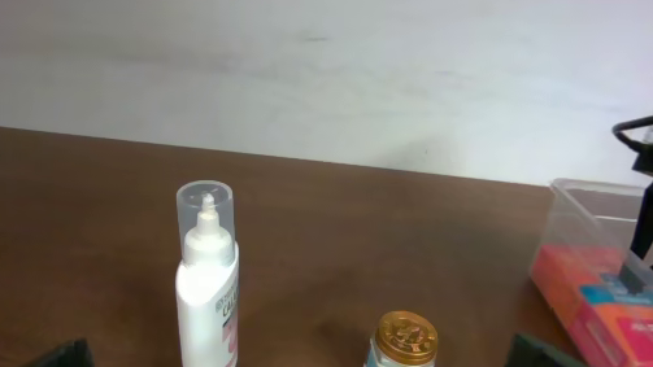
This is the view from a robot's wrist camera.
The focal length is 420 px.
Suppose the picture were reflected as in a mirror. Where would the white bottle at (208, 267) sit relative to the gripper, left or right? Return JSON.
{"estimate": "right"}
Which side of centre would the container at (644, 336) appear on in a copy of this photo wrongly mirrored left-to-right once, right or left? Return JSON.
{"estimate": "left"}
